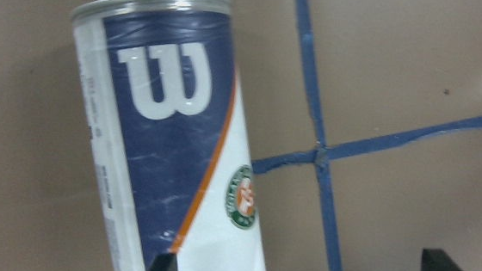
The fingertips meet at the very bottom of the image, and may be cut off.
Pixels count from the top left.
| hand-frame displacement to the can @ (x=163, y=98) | Left: 5 cm; up: 7 cm; forward: 0 cm |
